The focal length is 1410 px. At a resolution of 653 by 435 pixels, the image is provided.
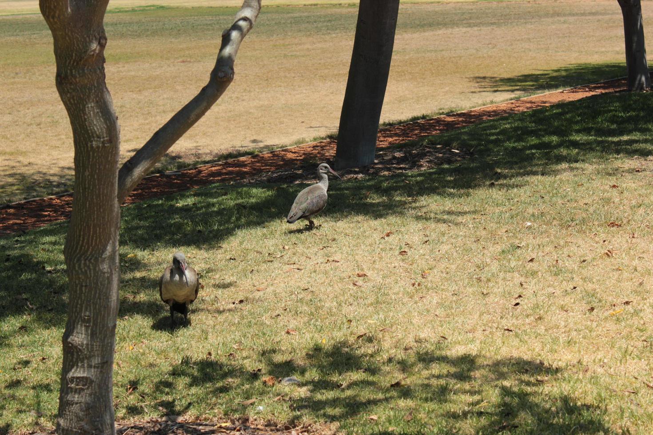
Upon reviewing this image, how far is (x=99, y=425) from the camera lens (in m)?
9.13

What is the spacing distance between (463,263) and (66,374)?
8317 millimetres

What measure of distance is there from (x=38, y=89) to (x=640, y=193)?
43304 mm

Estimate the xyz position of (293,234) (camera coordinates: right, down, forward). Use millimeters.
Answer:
(-461, 235, 19969)

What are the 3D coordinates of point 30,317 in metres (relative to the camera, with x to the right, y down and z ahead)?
(-3.24, 1.09, 15.48)

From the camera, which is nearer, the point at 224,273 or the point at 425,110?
the point at 224,273

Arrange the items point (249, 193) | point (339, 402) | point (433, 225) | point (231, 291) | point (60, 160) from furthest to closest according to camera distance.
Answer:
point (60, 160)
point (249, 193)
point (433, 225)
point (231, 291)
point (339, 402)

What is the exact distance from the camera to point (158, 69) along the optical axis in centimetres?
7056

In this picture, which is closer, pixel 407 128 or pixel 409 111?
pixel 407 128

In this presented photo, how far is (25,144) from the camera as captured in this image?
40.9 metres

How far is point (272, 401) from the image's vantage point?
11.2 meters

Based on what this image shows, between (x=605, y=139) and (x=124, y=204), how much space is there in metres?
9.21

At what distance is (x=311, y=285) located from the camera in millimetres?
16281

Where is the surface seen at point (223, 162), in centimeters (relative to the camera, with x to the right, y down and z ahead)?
(-252, -135, 3459)

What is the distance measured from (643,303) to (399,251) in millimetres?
4733

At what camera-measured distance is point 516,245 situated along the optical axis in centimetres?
1741

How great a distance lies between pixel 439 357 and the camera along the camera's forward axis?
12.2 meters

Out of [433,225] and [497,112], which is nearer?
[433,225]

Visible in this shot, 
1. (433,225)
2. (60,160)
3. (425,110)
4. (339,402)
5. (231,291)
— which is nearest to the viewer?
(339,402)

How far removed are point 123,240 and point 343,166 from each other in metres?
8.86

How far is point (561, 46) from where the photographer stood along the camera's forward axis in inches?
3002

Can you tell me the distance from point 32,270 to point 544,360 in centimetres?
858

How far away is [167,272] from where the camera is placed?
14.0 m
